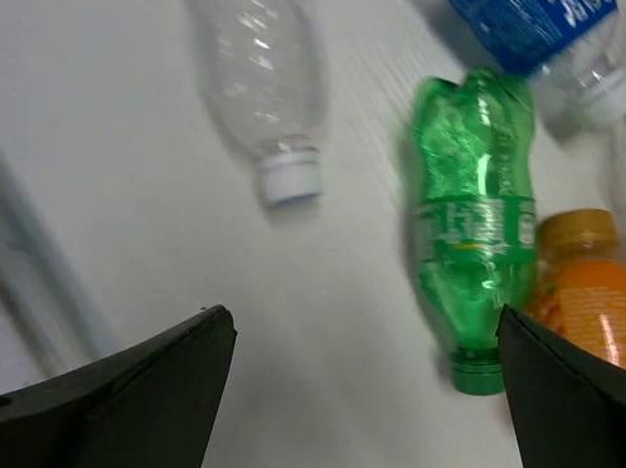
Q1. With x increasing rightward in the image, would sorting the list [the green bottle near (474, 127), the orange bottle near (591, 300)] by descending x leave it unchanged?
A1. no

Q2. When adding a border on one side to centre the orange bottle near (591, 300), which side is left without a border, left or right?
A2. left

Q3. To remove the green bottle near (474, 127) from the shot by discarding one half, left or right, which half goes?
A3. right

